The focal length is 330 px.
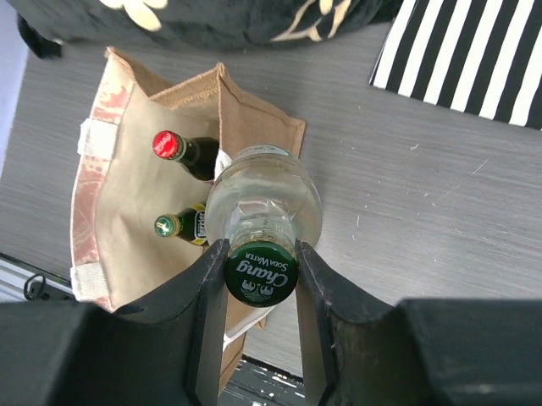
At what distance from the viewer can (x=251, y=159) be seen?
0.590ft

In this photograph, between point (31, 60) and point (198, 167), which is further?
point (31, 60)

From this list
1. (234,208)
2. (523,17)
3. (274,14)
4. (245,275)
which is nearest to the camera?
(245,275)

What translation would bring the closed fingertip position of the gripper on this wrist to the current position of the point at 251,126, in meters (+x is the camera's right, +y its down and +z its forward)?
(-0.015, -0.106, 0.214)

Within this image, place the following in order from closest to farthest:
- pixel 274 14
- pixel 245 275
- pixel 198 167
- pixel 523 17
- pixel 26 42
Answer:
pixel 245 275
pixel 198 167
pixel 274 14
pixel 523 17
pixel 26 42

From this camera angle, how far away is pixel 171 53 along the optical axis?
1.937 ft

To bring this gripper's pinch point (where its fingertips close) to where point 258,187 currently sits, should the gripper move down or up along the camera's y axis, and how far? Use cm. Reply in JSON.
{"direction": "up", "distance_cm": 2.7}

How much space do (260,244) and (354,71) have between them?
0.47 metres

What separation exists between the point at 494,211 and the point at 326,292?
483 mm

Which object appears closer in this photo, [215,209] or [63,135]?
[215,209]

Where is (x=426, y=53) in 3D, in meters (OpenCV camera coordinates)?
(0.232, -0.222, 0.477)

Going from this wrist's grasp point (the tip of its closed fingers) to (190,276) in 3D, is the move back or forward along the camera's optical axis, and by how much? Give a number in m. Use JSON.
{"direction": "back", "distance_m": 0.053}

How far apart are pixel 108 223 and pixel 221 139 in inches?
7.67

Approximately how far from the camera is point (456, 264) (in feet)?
1.55

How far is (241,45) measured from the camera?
48.4 cm

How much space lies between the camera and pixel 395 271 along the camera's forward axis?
494 millimetres

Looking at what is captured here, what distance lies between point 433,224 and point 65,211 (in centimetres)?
65.9

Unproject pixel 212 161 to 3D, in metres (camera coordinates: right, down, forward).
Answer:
(-0.063, -0.053, 0.385)

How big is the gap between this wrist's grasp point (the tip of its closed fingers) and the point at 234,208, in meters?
0.02

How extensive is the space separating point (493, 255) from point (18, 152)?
878 mm

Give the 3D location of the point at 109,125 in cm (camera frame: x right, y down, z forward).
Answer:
(-16.3, -8.4, 34.3)

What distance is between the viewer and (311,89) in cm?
52.7

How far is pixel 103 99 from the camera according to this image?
33.4 centimetres

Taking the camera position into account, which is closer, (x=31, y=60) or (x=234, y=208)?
(x=234, y=208)

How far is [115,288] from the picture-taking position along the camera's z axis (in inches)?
15.38

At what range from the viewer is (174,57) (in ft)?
1.93

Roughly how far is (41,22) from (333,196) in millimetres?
531
